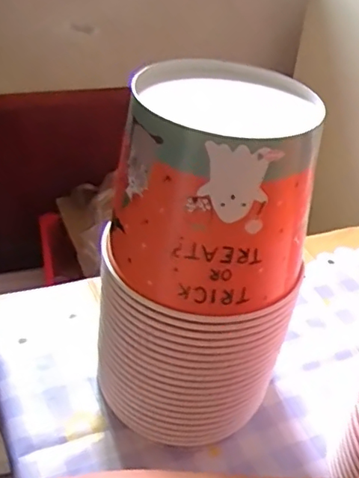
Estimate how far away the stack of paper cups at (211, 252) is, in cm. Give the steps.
Edges: (228, 62), (176, 445)
Real size ≈ 30.6 cm
Apparent size = √((228 - 176)² + (445 - 62)²) = 387 px
Focal length ≈ 570 px
Distance from the camera = focal length · real size / apparent size = 570 · 30.6 / 387 = 45.1 cm
